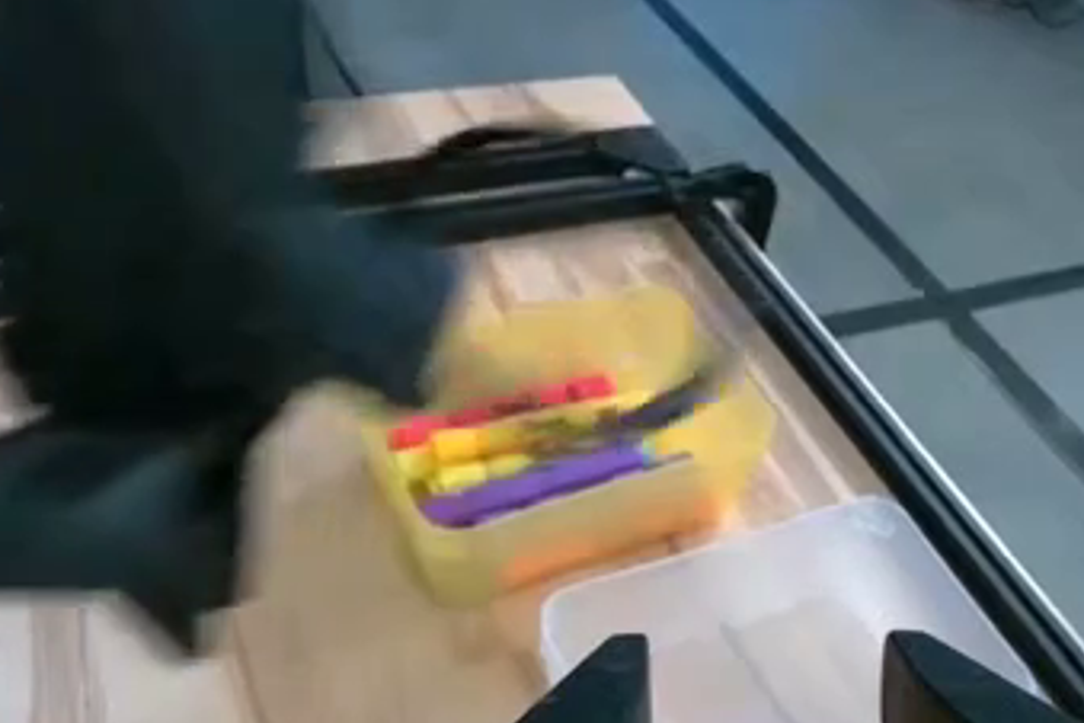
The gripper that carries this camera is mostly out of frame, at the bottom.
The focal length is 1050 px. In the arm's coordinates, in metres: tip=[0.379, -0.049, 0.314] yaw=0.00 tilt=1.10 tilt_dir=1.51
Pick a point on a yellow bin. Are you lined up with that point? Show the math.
Yellow bin: pixel (583, 452)
Going straight down, the gripper lands: below the image
Error right in the image ≈ -0.030 m
Error up in the image ≈ 0.326 m
Image right, in the arm's axes = (cos(yaw), sin(yaw)) = (cos(0.00), sin(0.00)) = (1.000, 0.000)
Image up, in the arm's axes = (-sin(yaw), cos(yaw)) = (0.000, 1.000)
Move = error right · image right + error up · image up = -0.030 · (1.000, 0.000) + 0.326 · (0.000, 1.000) = (-0.030, 0.326) m
Goal = tip + move = (0.379, -0.049) + (-0.030, 0.326) = (0.349, 0.277) m
Length of the move = √((-0.030)² + 0.326²) = 0.327 m
Lined up (within 0.02 m)? 0.327 ≥ 0.02, so no
